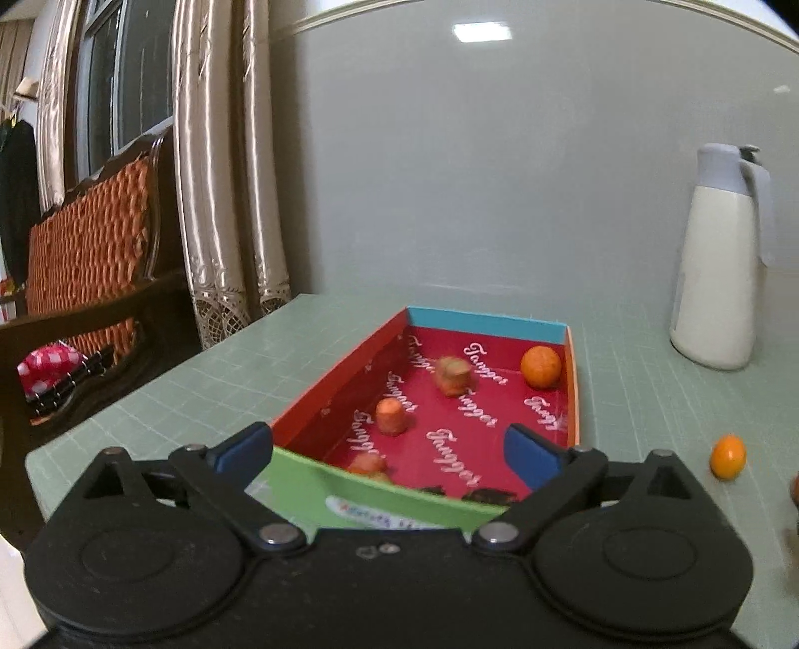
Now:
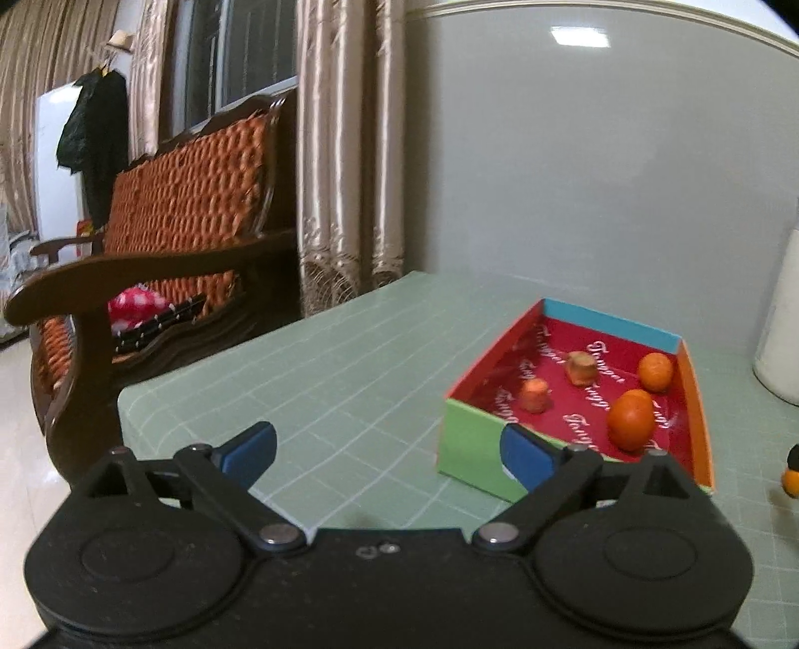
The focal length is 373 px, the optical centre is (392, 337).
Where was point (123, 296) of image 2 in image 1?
[39, 356]
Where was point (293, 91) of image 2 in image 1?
[170, 129]
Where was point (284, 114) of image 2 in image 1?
[165, 153]
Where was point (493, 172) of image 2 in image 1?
[366, 182]
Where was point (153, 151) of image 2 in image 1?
[60, 201]
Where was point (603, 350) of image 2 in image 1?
[481, 351]
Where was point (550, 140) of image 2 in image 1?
[419, 139]
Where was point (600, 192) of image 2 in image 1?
[477, 184]
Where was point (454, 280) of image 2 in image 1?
[339, 297]
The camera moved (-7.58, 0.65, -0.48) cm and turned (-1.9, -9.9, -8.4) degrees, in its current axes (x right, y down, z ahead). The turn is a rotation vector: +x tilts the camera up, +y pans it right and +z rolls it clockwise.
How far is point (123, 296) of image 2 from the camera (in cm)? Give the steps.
Match in image 1: (39, 356)
Lens distortion: too large to triangulate
Estimated depth ~ 69.5 cm
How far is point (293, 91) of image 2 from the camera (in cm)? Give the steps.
Match in image 1: (170, 129)
Lens distortion: too large to triangulate
Estimated depth ~ 63.1 cm
